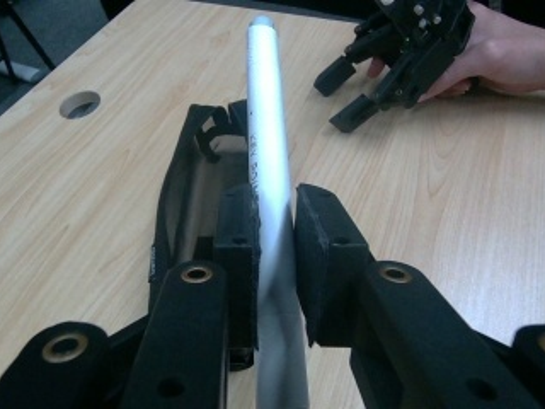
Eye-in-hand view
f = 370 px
The point at <385, 43> and the white pen at <266, 128>: which is further from the camera?
Options: the point at <385, 43> | the white pen at <266, 128>
the point at <385, 43>
Could you check if the point at <292, 91> is closer to the camera than 24in?
Options: No | Yes
Yes
Estimate the camera's range to the point at <458, 178>.
Options: 6in | 2in | 3in | 13in
13in
depth of the point at <533, 109>
Options: 8in | 51in | 27in | 15in
15in
The point at <125, 285>: less than 6in from camera?
Options: Yes | No
No
Is it the point at <372, 316> or the point at <273, 152> that's farther from the camera?
Options: the point at <372, 316> | the point at <273, 152>
the point at <273, 152>
distance the white pen at <266, 128> and the point at <292, 91>
Options: 6in | 1in | 3in | 12in
12in
